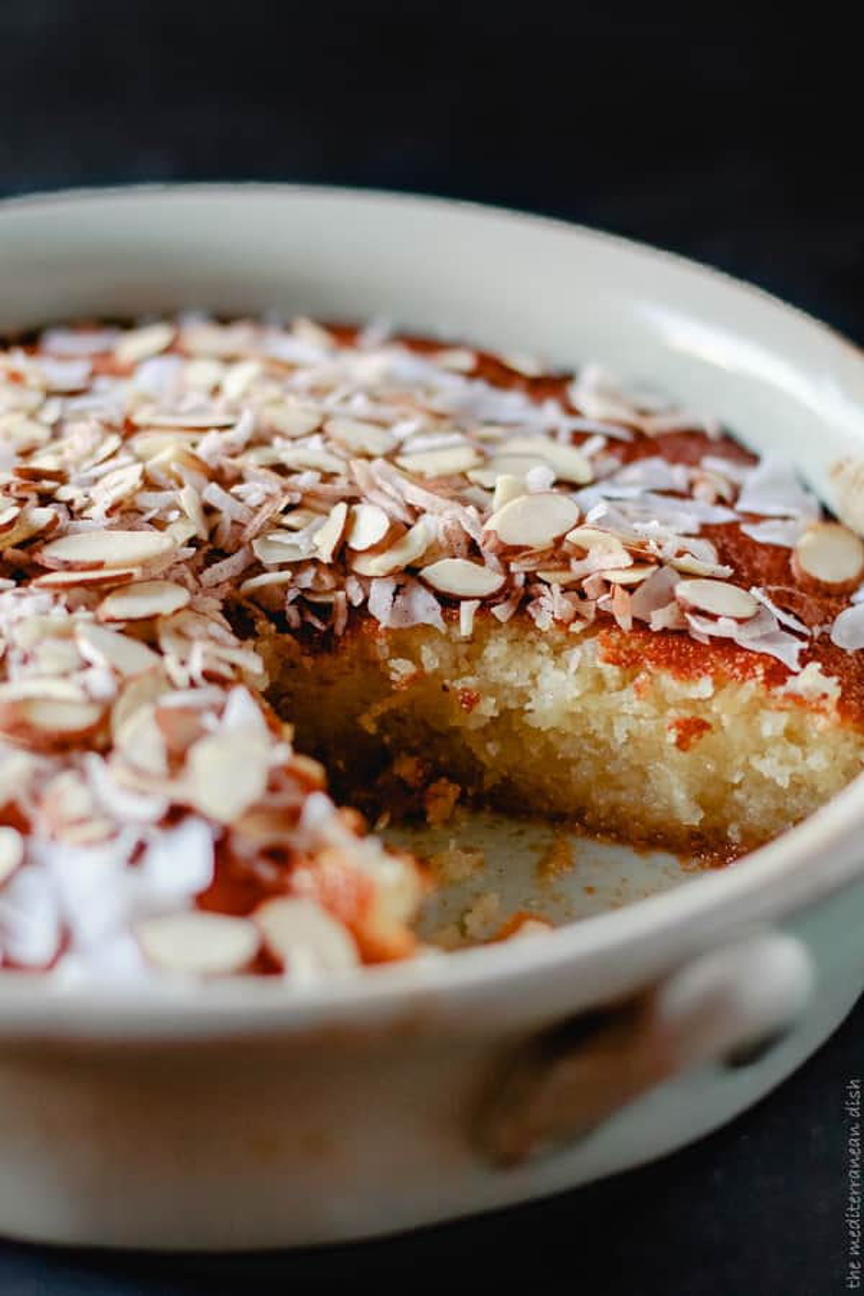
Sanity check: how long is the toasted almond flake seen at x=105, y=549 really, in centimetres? Approx. 2 cm
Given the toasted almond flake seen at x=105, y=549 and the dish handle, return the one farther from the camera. The toasted almond flake
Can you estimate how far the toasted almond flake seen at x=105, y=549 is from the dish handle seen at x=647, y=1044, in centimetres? Approx. 12 cm
